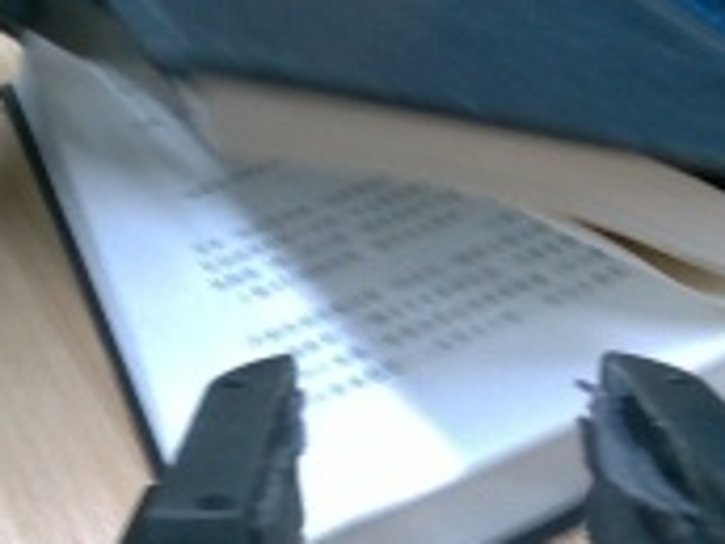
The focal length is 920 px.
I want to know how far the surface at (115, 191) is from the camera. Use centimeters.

around 21.8 cm

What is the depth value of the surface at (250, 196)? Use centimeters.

around 21.0 cm

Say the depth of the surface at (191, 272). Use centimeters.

around 19.5 cm

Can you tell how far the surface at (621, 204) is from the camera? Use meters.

around 0.141 m

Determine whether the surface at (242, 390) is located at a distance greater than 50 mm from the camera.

yes

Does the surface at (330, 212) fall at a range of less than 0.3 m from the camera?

yes

